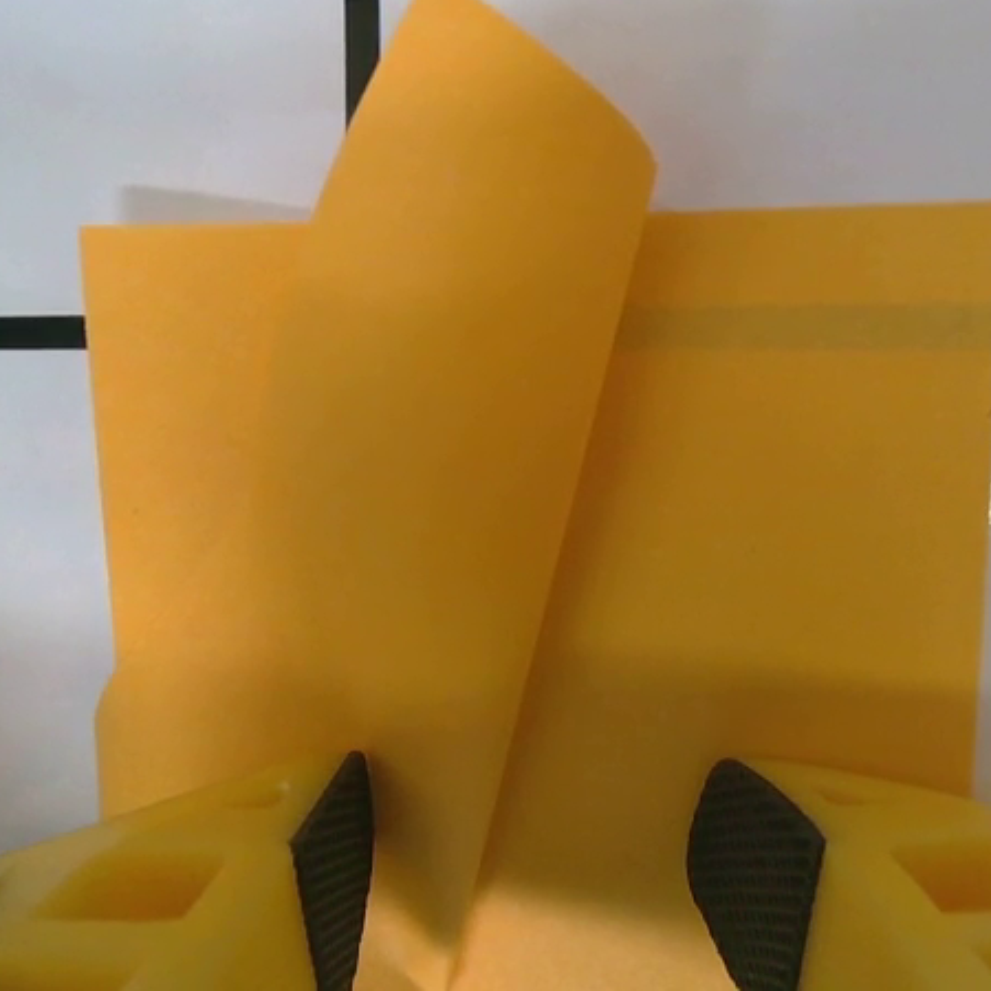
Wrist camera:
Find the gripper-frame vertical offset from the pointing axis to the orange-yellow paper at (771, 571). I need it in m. Approximately 0.026 metres up.
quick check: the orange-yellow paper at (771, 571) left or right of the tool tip Right, as far as I can tell.
